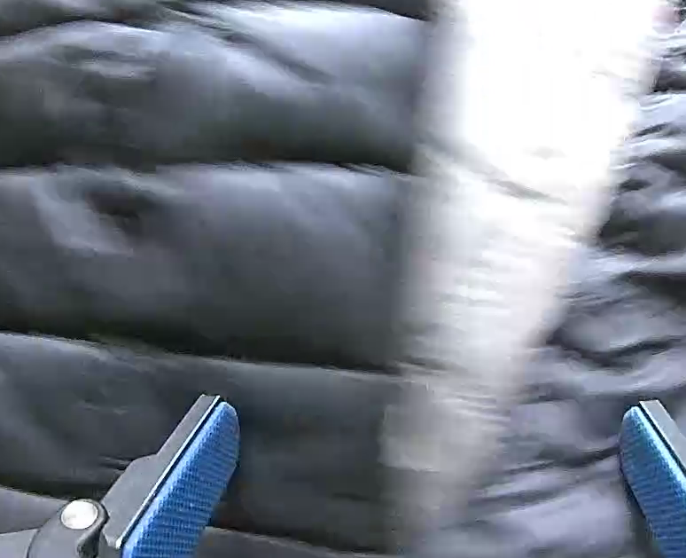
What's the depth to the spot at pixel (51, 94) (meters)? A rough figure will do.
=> 0.13m.
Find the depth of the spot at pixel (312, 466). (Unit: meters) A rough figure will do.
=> 0.12m.
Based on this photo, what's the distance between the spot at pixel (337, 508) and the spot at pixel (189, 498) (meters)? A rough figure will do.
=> 0.04m.
